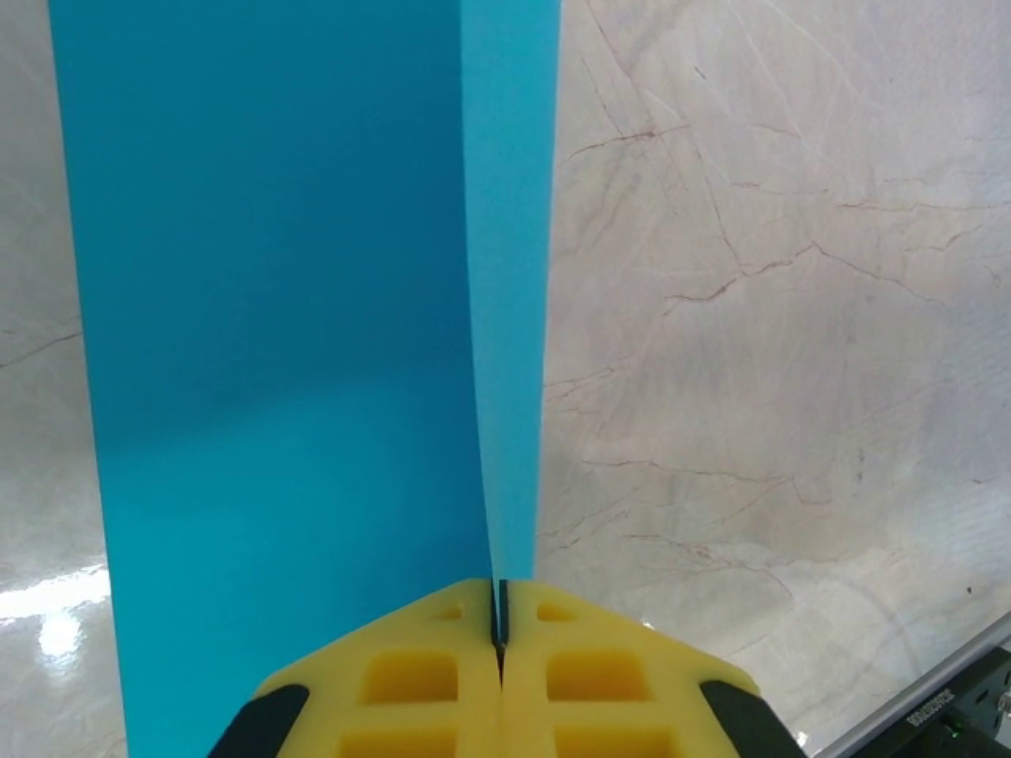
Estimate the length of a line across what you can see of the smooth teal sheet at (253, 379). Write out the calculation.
Physical size ≈ 9.8 cm
Endpoints: (89, 379), (539, 379)
Size in the image = 539 − 89 = 450 px
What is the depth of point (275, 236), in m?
0.12
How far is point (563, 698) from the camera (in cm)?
7.2
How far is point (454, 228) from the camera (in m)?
0.14
